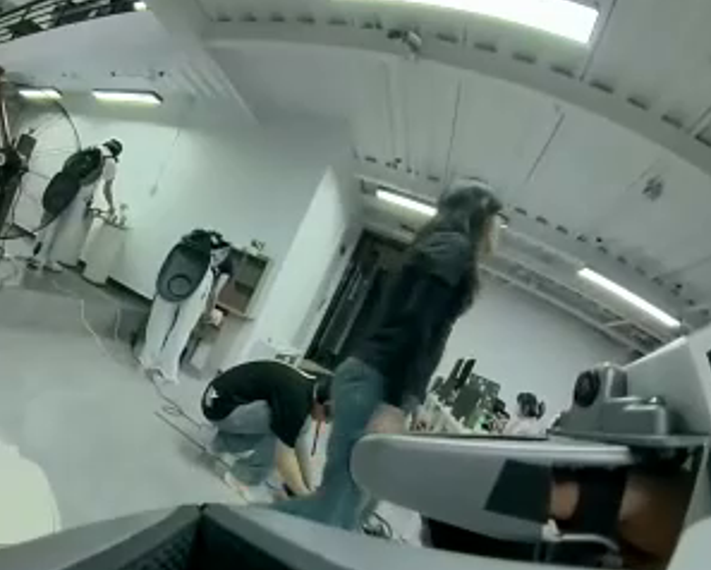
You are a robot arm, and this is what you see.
The distance from the camera to the surface at [274, 15] is 2.4m.
The z-distance from the camera to the surface at [379, 195] is 4.1m.
Between the surface at [240, 211] and the surface at [20, 336], the one that comes first in depth is the surface at [20, 336].
The depth of the surface at [384, 104] is 3.2m.
The photo places the surface at [20, 46] at a depth of 3.2m.
A string stretched from the surface at [240, 211] to the surface at [506, 456] would measure 3.7m.
